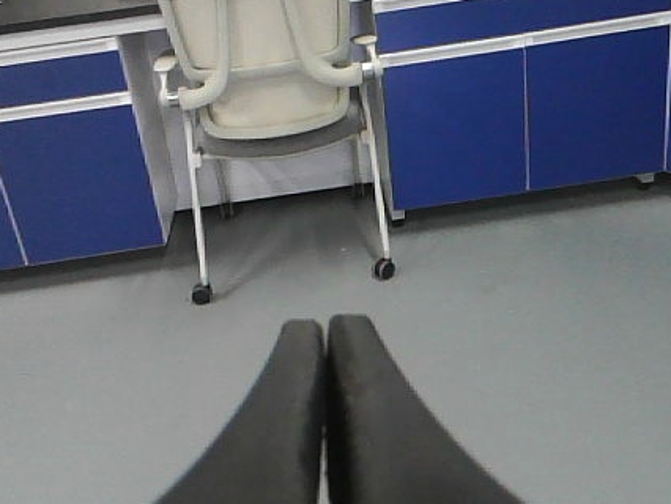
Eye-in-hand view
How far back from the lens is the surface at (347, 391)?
About 95 mm
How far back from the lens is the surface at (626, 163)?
About 2187 mm
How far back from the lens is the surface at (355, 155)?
About 2467 mm
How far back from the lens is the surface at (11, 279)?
About 2284 mm
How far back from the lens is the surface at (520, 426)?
About 1514 mm
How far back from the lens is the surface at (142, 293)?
About 2117 mm
